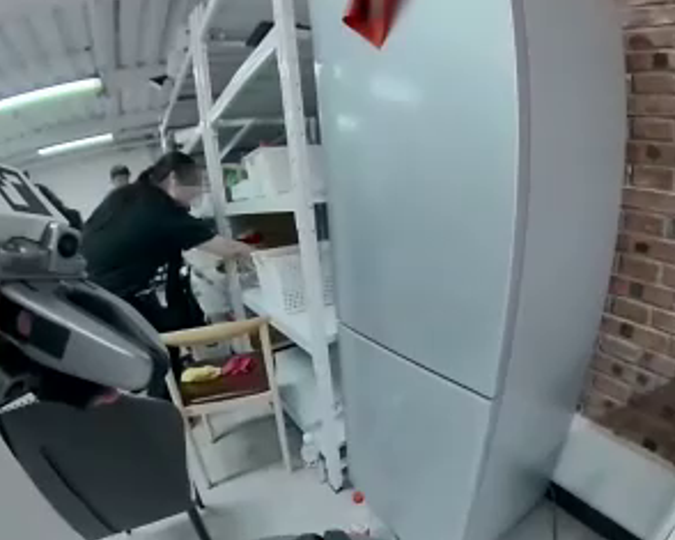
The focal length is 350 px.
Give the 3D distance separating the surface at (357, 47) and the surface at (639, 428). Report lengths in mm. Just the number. 1359
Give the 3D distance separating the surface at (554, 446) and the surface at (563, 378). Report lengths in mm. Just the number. 340
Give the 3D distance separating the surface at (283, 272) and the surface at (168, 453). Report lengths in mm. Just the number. 838
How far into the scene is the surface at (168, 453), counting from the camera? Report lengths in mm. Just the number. 625
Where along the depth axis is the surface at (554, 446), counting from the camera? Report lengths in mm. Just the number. 959
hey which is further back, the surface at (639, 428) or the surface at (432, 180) surface at (639, 428)
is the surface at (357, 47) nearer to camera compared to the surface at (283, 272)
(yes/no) Yes
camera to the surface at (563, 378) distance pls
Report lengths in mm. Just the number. 825
